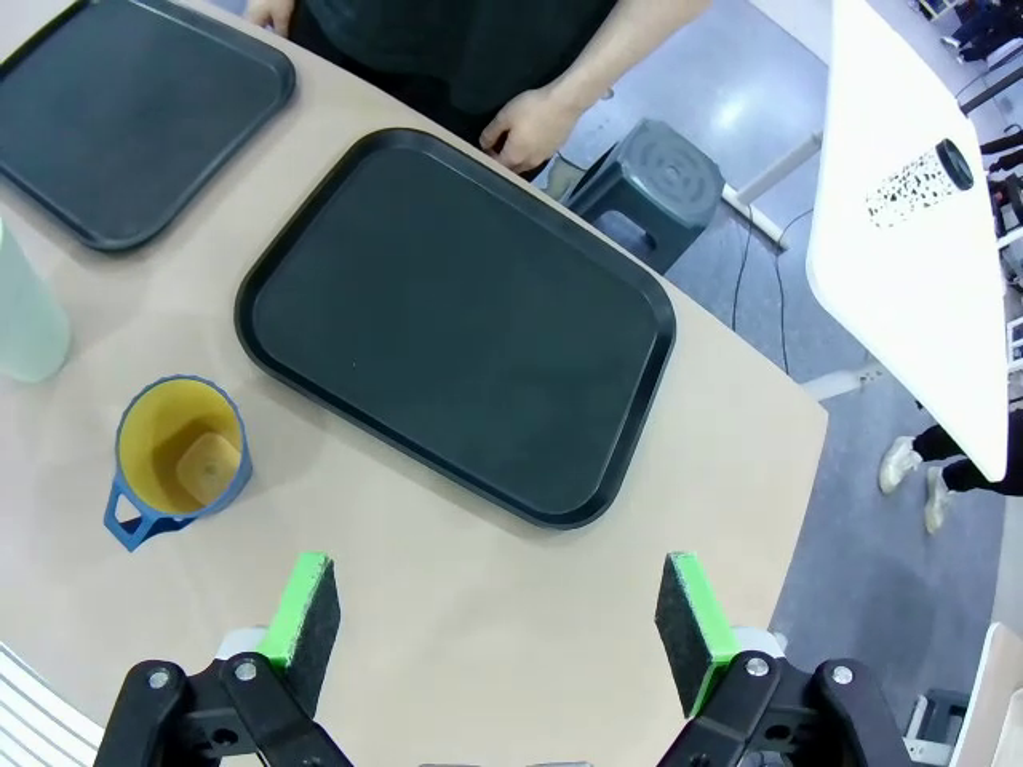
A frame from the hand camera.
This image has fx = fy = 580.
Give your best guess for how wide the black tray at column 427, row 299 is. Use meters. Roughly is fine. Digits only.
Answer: 0.35
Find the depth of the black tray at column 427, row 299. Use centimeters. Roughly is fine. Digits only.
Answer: 47
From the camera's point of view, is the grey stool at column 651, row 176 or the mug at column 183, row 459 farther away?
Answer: grey stool
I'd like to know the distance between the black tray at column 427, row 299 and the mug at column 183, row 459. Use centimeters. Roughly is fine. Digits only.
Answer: 23
